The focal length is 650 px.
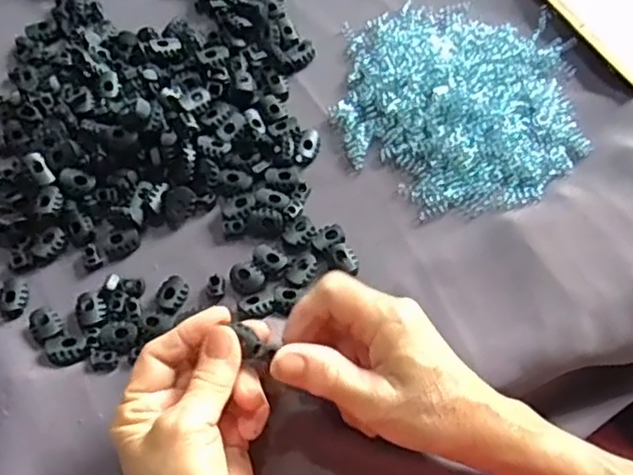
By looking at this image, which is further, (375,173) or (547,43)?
(547,43)

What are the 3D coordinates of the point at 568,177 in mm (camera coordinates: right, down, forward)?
(164, -38, 422)

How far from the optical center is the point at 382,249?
0.403 m

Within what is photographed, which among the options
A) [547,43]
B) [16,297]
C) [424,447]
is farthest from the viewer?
[547,43]

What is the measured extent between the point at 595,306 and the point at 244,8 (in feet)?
1.039

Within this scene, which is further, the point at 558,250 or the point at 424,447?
the point at 558,250

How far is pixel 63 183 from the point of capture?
1.376 feet

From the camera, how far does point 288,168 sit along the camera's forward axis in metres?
0.432

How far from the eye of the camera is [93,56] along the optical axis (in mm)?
470

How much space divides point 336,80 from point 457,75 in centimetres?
8.5

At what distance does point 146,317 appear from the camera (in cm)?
38.0

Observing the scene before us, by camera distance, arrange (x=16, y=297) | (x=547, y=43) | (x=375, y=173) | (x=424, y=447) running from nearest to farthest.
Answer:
(x=424, y=447) < (x=16, y=297) < (x=375, y=173) < (x=547, y=43)

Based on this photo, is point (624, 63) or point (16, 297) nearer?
point (16, 297)

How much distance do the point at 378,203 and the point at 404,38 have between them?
13.2 cm

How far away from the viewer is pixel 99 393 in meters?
0.361

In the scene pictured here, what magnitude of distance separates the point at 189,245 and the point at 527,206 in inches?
8.41

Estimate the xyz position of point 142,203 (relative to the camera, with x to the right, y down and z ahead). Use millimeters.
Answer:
(-108, -19, 416)

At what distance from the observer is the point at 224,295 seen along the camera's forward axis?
1.275 ft

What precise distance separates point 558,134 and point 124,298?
298 mm

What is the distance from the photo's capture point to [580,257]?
0.391 meters

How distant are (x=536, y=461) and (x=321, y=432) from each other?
0.376 ft

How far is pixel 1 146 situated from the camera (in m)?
0.451

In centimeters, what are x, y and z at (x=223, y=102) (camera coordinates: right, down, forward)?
(-6.1, -8.8, 44.8)
